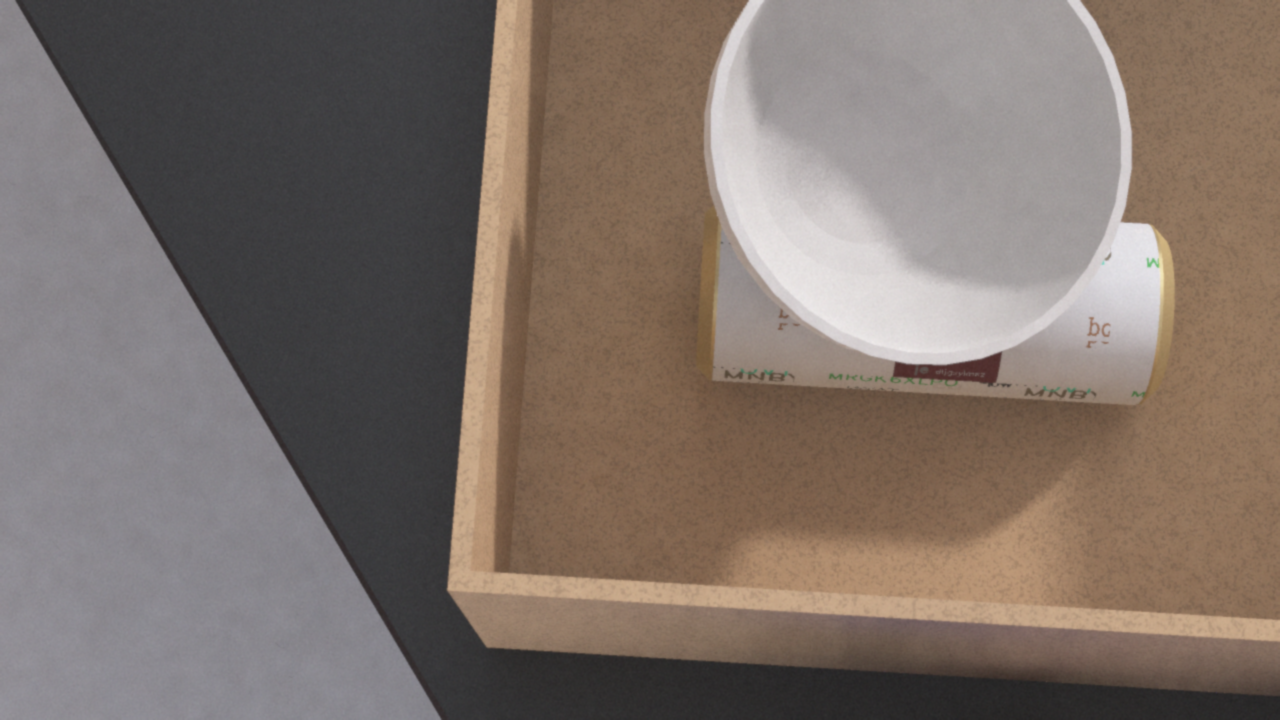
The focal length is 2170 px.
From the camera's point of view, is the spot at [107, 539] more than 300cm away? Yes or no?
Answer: No
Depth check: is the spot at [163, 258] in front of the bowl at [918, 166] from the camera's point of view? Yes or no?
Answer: No
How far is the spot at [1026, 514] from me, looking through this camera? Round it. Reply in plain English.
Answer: The camera sees the spot at [1026, 514] at a depth of 65cm.
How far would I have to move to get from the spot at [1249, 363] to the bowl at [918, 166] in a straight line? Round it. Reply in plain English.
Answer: Going straight from the spot at [1249, 363] to the bowl at [918, 166] covers 13cm.
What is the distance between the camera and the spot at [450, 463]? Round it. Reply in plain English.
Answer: The range from the camera to the spot at [450, 463] is 66cm.
